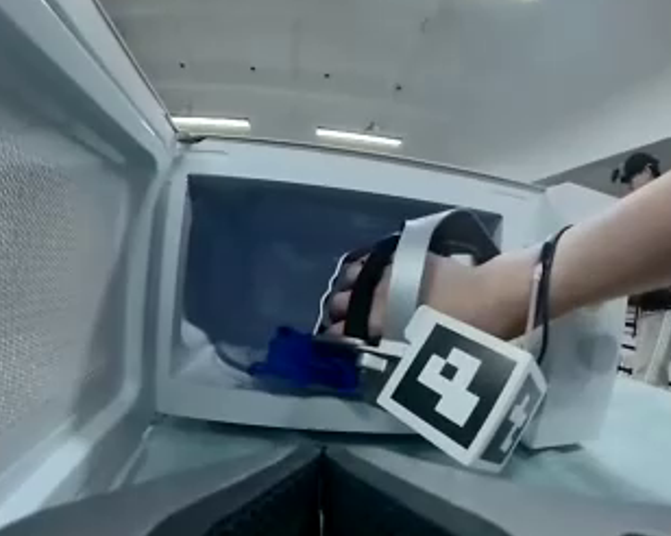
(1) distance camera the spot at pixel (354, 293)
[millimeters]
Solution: 241
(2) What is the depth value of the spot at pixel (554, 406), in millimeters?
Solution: 267
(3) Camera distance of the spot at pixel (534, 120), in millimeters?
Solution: 3503
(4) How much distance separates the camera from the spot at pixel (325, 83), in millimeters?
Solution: 4869
